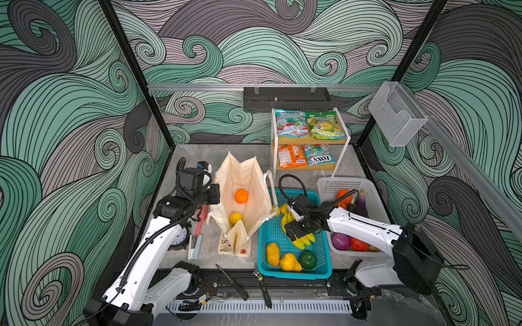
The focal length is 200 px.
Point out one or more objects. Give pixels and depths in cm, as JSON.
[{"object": "pink green candy bag", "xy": [293, 124], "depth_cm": 79.6}, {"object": "white wooden shelf rack", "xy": [300, 140], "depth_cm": 78.9}, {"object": "orange Fox's candy bag", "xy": [290, 156], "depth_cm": 93.5}, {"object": "teal Fox's candy bag", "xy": [313, 151], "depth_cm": 94.7}]
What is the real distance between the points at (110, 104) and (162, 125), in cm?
36.4
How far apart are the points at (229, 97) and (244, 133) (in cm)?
24.2
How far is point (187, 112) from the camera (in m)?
1.099
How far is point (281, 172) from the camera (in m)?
1.100
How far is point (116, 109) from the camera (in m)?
0.794
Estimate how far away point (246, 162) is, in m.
0.768
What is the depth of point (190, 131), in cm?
119.7
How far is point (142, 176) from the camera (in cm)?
97.7
